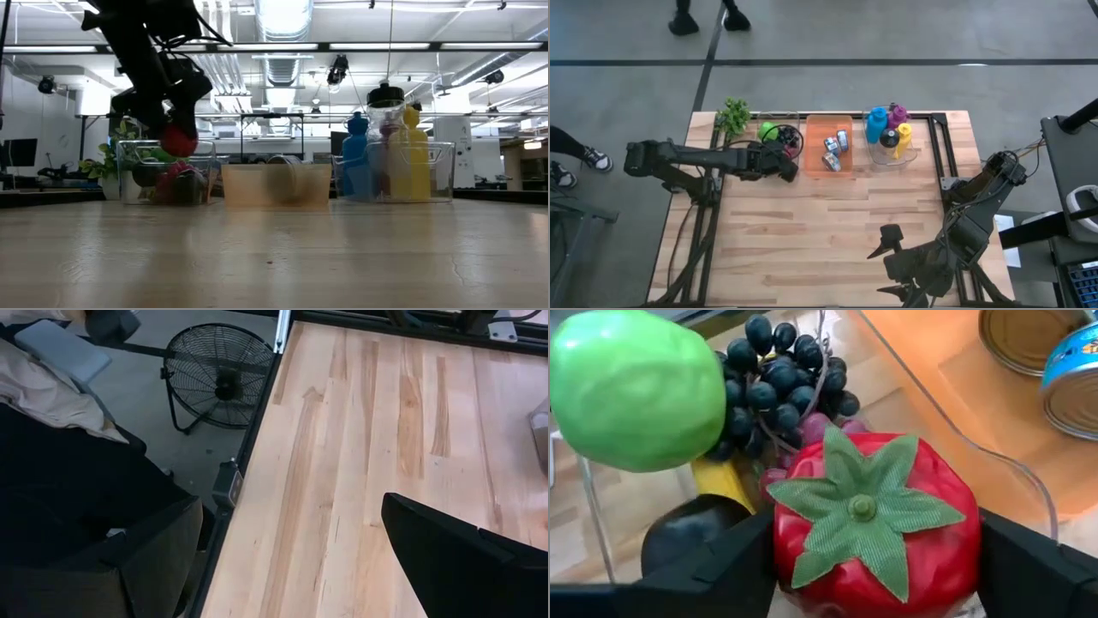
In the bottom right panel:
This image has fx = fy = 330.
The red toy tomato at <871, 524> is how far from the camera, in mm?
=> roughly 79 mm
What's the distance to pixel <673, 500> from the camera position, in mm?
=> roughly 247 mm
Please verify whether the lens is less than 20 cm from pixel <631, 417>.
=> yes
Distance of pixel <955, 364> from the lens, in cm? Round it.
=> roughly 26 cm
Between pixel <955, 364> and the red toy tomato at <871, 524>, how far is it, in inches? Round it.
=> roughly 9 in
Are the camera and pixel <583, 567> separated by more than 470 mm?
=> no
